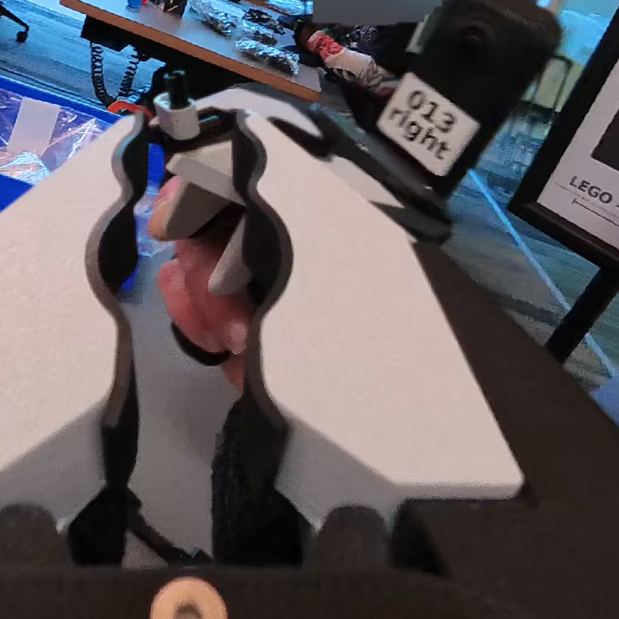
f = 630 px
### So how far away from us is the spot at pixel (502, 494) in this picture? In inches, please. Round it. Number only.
3

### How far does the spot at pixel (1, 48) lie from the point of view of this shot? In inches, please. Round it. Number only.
114

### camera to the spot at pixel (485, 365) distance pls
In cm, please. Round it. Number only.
8

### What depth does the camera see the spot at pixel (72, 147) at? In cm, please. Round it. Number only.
60

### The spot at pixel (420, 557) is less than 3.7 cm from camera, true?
no

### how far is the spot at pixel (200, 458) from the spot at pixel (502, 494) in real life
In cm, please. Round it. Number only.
42

